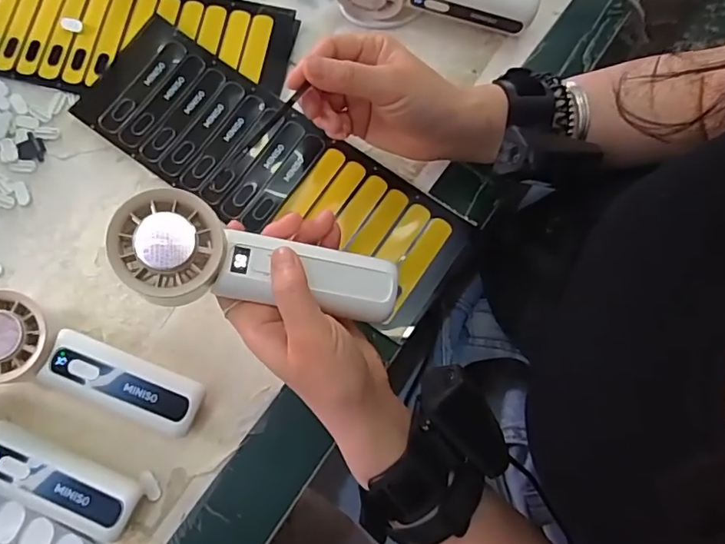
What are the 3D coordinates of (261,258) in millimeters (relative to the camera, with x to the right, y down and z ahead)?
(-55, -7, 286)

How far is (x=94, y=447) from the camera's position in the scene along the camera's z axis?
35.3 cm

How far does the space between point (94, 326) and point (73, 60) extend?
0.219 m

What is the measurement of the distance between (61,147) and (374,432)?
32.4 cm

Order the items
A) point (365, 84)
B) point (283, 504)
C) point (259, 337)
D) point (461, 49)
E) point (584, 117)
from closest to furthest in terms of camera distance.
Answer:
point (259, 337) < point (365, 84) < point (283, 504) < point (584, 117) < point (461, 49)

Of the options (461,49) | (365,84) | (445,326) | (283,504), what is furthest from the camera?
(445,326)

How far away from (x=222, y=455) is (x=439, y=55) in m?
0.357

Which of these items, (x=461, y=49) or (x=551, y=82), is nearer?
(x=551, y=82)

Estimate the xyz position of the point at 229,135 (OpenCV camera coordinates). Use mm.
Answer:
(-105, -107, 412)

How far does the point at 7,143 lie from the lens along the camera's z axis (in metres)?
0.395

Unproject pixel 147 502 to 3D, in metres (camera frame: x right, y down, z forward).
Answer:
(-0.143, 0.153, 0.345)

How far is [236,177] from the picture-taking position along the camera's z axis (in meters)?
0.404

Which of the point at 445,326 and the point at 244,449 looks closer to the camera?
the point at 244,449

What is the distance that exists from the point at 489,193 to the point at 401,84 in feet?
0.431

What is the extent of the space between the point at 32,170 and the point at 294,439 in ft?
0.938

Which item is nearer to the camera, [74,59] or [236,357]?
[236,357]

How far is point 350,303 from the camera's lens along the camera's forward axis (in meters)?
0.298

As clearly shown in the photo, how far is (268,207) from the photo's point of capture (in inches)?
15.75

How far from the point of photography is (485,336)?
18.08 inches

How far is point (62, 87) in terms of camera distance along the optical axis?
41.2cm

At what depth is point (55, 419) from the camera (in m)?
0.354

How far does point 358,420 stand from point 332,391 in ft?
0.079

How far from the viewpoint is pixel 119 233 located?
26.3 centimetres
